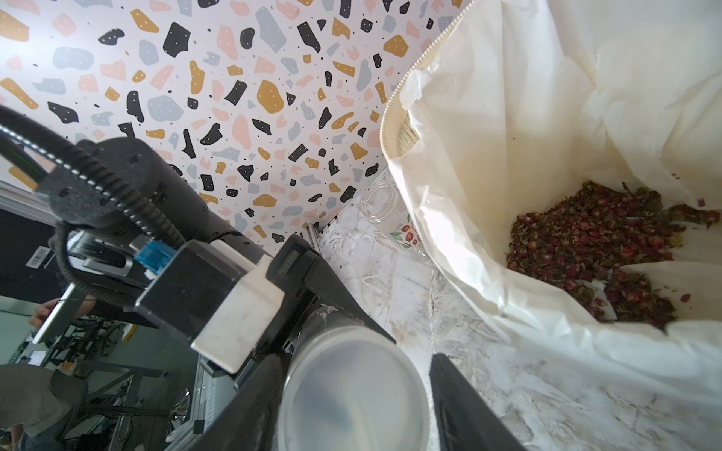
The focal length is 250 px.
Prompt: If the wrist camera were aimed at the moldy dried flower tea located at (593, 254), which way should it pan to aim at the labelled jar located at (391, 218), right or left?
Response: Left.

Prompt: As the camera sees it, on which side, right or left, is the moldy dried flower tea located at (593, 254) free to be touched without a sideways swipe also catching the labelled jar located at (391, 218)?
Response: Right.

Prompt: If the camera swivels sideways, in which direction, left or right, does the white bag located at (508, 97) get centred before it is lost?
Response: Right.

